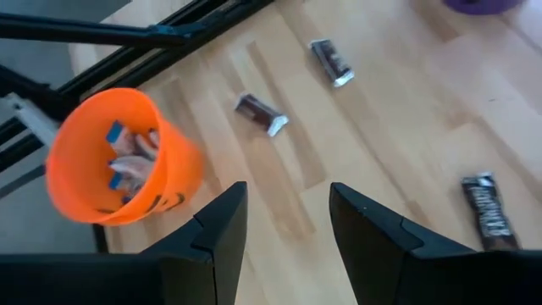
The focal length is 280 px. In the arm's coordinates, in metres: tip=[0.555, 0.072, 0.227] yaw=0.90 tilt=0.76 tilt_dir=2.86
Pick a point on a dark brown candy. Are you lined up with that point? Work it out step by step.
Dark brown candy: at (480, 190)
Where the gripper would land if lowered straight down: (346, 229)
Error right in the image ≈ 0.131 m
Error up in the image ≈ 0.034 m
Image right, in the arm's axes = (cos(yaw), sin(yaw)) = (cos(0.90), sin(0.90)) = (0.622, 0.783)
Image up, in the arm's axes = (-sin(yaw), cos(yaw)) = (-0.783, 0.622)
Move = error right × image right + error up × image up = 0.131 × (0.622, 0.783) + 0.034 × (-0.783, 0.622) = (0.055, 0.124) m
Target = tip + move = (0.555, 0.072) + (0.055, 0.124) = (0.610, 0.196) m
Length of the move = √(0.055² + 0.124²) = 0.136 m
Lined up (within 0.02 m)? 0.136 ≥ 0.02, so no
